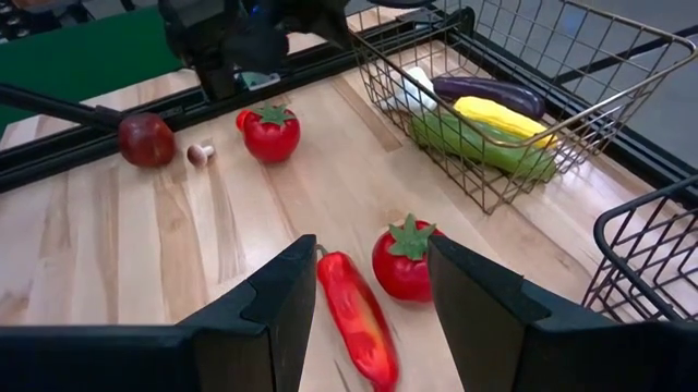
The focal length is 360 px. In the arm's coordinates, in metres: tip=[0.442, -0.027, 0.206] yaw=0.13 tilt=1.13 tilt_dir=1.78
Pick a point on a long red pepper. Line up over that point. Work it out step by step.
Long red pepper: at (359, 319)
Where the gripper would land: below the picture
Offset right in the picture ≈ -0.028 m
Offset up in the picture ≈ 0.056 m
Picture right, in the arm's axes = (cos(yaw), sin(yaw)) = (cos(0.13), sin(0.13)) = (0.992, 0.130)
Picture up, in the arm's axes = (-sin(yaw), cos(yaw)) = (-0.130, 0.992)
Move = offset right × picture right + offset up × picture up = -0.028 × (0.992, 0.130) + 0.056 × (-0.130, 0.992) = (-0.035, 0.052) m
Target = tip + move = (0.442, -0.027) + (-0.035, 0.052) = (0.407, 0.025) m
Length of the move = √((-0.035)² + 0.052²) = 0.063 m
Lined up to begin with (within 0.02 m)? 0.063 ≥ 0.02, so no
